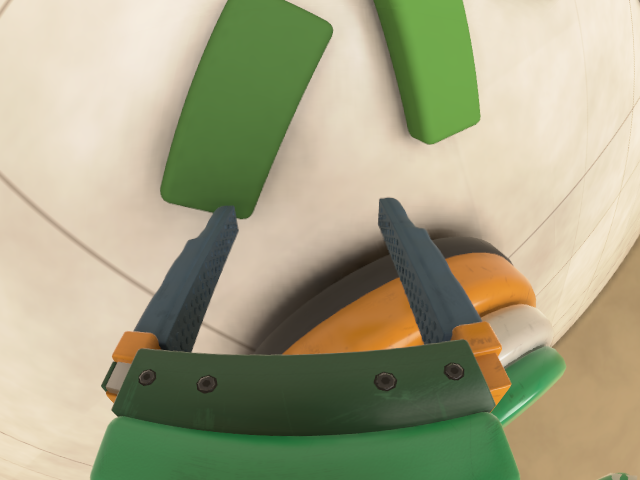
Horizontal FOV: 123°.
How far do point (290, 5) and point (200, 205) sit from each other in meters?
0.131

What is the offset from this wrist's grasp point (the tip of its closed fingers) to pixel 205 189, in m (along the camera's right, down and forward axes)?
(-0.062, -0.016, 0.004)

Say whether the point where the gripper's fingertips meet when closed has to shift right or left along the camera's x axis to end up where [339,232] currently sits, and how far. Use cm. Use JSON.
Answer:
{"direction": "right", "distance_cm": 2.5}

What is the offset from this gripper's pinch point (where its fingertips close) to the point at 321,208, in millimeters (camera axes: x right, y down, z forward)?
(9, -12, 80)

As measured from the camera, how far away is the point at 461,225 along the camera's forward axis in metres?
0.328

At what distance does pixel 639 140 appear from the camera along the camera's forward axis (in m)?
0.473

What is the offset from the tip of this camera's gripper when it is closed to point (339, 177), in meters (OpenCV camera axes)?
(0.023, -0.036, 0.069)

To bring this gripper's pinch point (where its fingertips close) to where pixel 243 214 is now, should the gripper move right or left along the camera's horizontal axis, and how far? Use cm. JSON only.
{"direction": "left", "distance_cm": 4.2}

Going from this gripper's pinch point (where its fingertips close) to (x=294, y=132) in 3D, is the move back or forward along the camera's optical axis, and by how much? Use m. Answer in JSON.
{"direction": "forward", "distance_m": 0.036}

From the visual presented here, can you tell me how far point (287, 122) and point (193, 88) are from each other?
5.9cm

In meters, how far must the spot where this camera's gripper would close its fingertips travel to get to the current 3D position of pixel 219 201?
0.057

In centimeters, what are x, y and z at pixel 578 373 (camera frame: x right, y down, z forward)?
(149.4, 77.2, 114.6)

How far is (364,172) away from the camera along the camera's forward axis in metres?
0.242

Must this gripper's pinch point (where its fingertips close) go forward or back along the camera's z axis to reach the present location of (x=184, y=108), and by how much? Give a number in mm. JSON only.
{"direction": "back", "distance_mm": 24}

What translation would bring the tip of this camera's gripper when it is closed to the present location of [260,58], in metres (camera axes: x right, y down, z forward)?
(-0.025, -0.084, -0.028)

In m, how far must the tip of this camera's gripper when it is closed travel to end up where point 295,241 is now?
0.092

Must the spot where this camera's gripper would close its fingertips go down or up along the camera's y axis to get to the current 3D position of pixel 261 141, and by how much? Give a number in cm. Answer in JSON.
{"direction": "up", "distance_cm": 4.4}

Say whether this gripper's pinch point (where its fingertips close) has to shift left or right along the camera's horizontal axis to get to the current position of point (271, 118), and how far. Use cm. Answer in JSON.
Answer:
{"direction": "left", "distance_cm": 2.1}

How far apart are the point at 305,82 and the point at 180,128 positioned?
76 mm

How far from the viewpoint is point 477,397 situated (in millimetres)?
48
